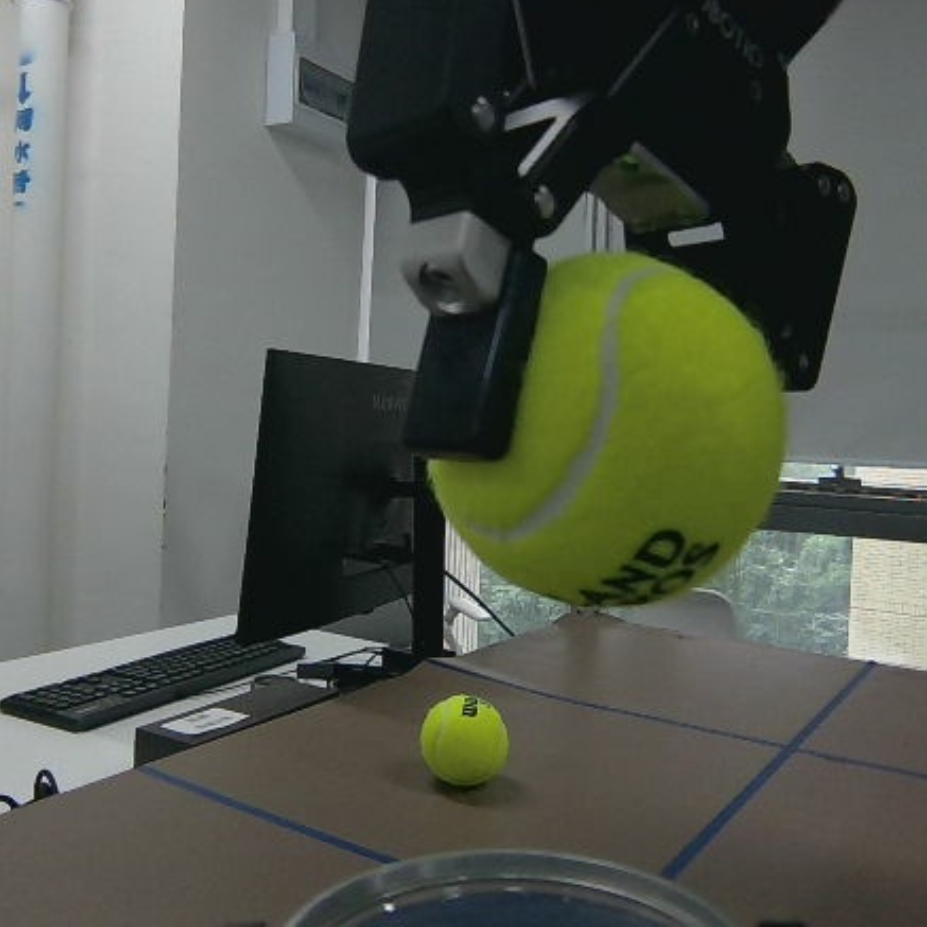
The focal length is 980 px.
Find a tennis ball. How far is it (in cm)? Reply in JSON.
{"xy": [637, 476], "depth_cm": 17.7}
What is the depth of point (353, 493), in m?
1.203
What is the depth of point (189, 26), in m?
2.399
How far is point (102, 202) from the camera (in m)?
2.487
